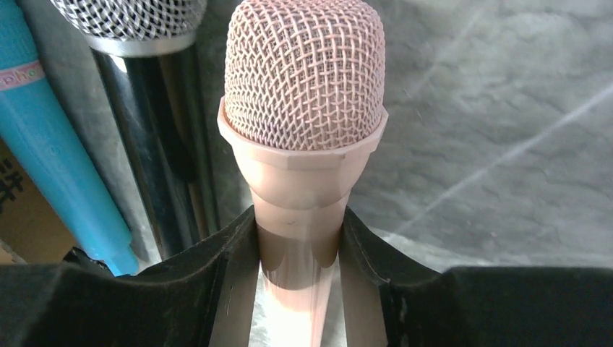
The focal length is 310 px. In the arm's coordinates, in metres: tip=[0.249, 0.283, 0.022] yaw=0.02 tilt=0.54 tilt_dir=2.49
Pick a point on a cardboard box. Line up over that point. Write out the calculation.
Cardboard box: at (35, 234)
Spot straight below the gripper: (300, 211)
Gap right in the picture ~ -0.202 m
Gap up in the picture ~ -0.063 m
Picture right, in the arm's axes = (cos(yaw), sin(yaw)) = (cos(0.02), sin(0.02)) = (1.000, 0.020)
Picture up, in the arm's axes = (-sin(yaw), cos(yaw)) = (-0.020, 1.000)
Move = gap right * picture right + gap up * picture up = -0.202 * (1.000, 0.020) + (-0.063) * (-0.020, 1.000) = (-0.201, -0.067) m
New position = tip + move = (0.249, 0.283) + (-0.201, -0.067) = (0.048, 0.216) m
Distance to move = sqrt((-0.201)**2 + (-0.067)**2) = 0.212 m
Lined up to begin with (within 0.02 m)? 0.212 >= 0.02, so no
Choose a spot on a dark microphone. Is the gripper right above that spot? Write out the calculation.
Dark microphone: at (139, 32)
Spot straight below the gripper: (300, 211)
Gap right in the picture ~ -0.043 m
Gap up in the picture ~ 0.080 m
Picture right, in the arm's axes = (cos(yaw), sin(yaw)) = (cos(0.02), sin(0.02)) = (1.000, 0.020)
Picture up, in the arm's axes = (-sin(yaw), cos(yaw)) = (-0.020, 1.000)
Move = gap right * picture right + gap up * picture up = -0.043 * (1.000, 0.020) + 0.080 * (-0.020, 1.000) = (-0.045, 0.079) m
New position = tip + move = (0.249, 0.283) + (-0.045, 0.079) = (0.204, 0.362) m
Distance to move = sqrt((-0.045)**2 + 0.079**2) = 0.091 m
Lined up (within 0.02 m)? 0.091 >= 0.02, so no
